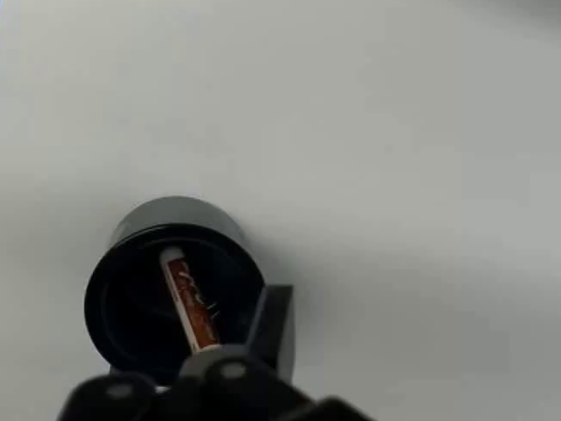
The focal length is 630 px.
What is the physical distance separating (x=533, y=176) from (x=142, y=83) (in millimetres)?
300

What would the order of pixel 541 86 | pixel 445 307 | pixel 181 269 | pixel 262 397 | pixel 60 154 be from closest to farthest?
pixel 262 397 < pixel 181 269 < pixel 60 154 < pixel 541 86 < pixel 445 307

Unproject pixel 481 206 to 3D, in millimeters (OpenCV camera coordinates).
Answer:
(158, -3, 485)

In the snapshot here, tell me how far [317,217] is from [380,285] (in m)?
0.08

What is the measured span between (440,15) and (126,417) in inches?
15.88

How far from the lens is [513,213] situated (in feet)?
1.61

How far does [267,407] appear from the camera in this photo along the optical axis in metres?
0.10

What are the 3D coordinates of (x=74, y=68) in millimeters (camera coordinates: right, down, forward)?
(-129, -89, 418)

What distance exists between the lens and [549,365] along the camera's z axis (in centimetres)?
53.5

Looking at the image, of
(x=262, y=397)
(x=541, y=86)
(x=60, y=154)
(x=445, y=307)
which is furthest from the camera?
(x=445, y=307)

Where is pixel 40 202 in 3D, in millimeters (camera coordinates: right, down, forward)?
(-157, -5, 436)

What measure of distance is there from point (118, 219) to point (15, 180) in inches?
2.68

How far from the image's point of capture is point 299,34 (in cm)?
43.1

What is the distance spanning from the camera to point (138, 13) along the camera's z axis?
41.5 cm

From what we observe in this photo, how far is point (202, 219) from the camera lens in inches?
15.62

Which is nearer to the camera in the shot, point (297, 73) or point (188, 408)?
point (188, 408)

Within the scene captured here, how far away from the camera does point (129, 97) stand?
1.401 feet

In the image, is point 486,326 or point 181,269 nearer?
point 181,269

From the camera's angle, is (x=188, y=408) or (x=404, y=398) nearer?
(x=188, y=408)

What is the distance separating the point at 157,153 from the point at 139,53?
2.56 inches

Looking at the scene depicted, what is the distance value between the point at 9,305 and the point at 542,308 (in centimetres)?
41.4

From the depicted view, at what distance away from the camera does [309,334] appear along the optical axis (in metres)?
0.49

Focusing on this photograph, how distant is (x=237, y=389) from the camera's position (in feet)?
0.36
